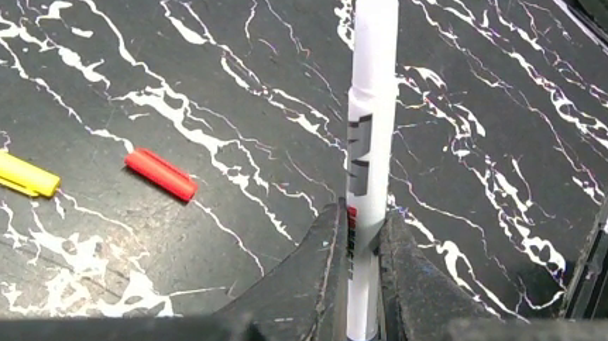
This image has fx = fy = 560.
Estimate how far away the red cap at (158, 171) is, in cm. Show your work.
Real span ~ 4.2 cm
Opposite edges: (129, 154), (194, 193)
Span in pixels = sqrt((194 - 129)**2 + (193 - 154)**2) = 76 px
Distance from the camera = focal length * real span / span in pixels = 560 * 4.2 / 76 = 30.9 cm
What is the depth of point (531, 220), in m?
0.449
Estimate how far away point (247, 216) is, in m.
0.339
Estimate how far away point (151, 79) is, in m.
0.345
